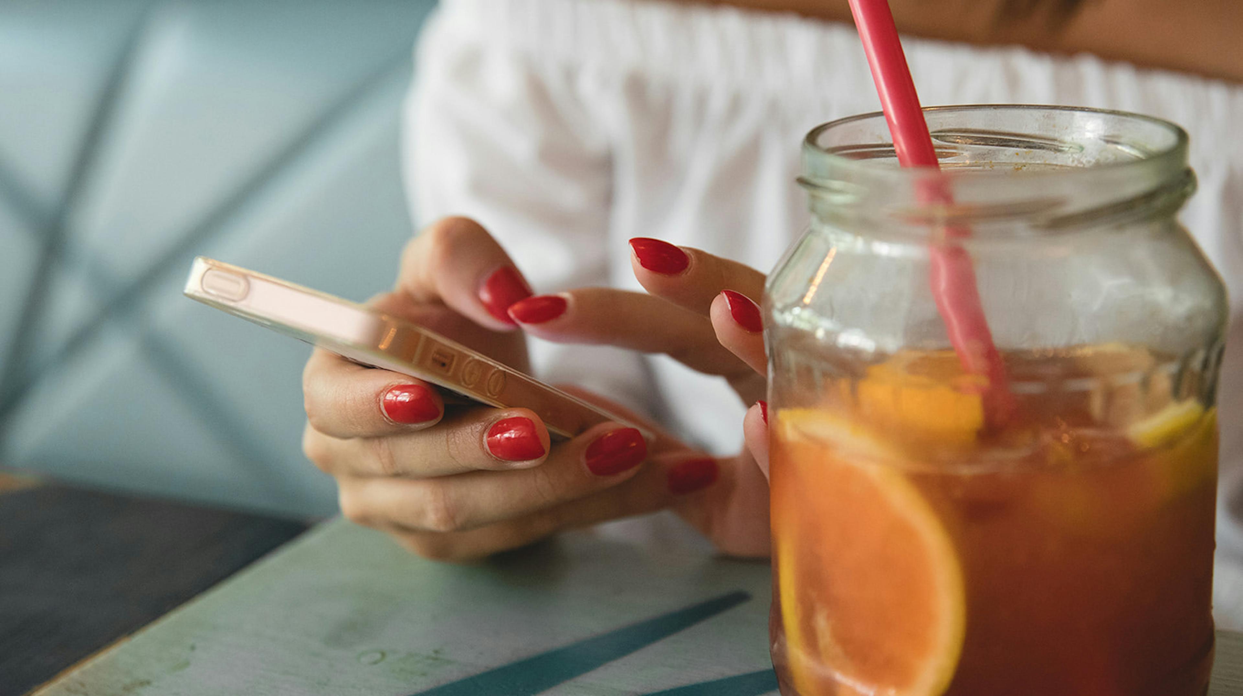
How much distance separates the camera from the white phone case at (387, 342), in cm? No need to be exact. Around 33 cm.
